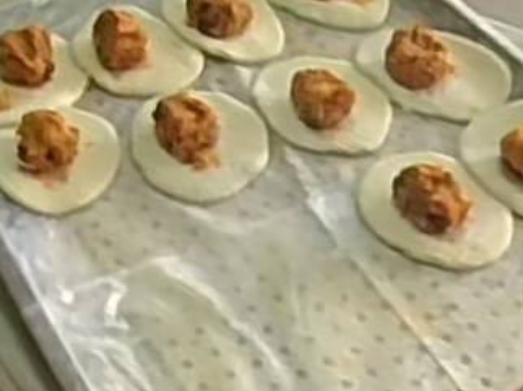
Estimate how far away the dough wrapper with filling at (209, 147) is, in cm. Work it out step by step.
Edges: (130, 147), (269, 147)
Actual span ≈ 9.1 cm
Span in the image = 269 - 130 = 139 px
Focal length ≈ 1200 px
Depth = focal length · actual span / span in the image = 1200 · 9.1 / 139 = 78.6 cm
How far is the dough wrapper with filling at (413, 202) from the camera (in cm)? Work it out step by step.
Edges: (359, 215), (512, 215)
Actual span ≈ 9.4 cm
Span in the image = 512 - 359 = 153 px
Depth = focal length · actual span / span in the image = 1200 · 9.4 / 153 = 73.7 cm
